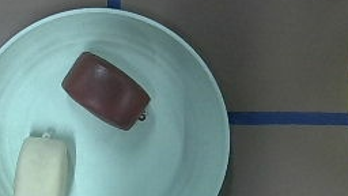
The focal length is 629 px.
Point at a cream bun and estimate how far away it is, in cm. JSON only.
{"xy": [40, 179], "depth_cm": 45.8}
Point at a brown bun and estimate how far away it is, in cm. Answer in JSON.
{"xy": [106, 90], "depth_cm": 44.9}
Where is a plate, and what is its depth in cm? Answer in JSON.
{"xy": [166, 192], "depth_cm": 49.8}
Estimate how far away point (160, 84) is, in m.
0.487
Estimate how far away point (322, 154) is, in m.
0.497
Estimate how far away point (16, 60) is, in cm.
47.6
